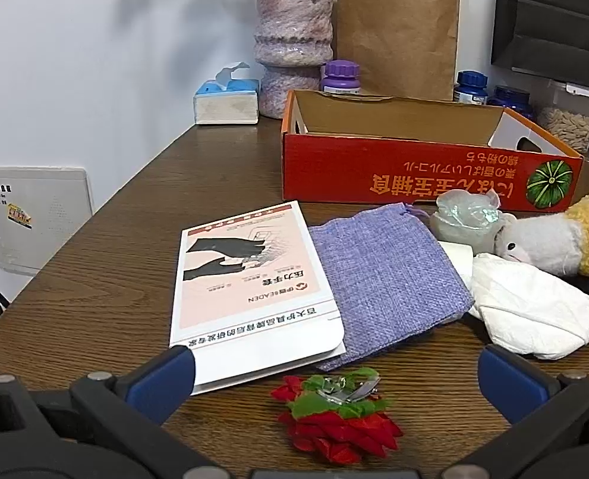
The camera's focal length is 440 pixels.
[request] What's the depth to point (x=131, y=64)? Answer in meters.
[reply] Roughly 0.813m
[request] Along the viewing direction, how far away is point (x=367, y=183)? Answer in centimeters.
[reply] Roughly 42.4cm
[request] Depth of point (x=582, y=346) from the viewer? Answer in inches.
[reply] Roughly 9.9in
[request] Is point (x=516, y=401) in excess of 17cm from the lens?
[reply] No
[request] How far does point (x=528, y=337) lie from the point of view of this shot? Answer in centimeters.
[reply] Roughly 24.4cm
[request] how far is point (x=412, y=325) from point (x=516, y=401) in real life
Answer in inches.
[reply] Roughly 5.0in
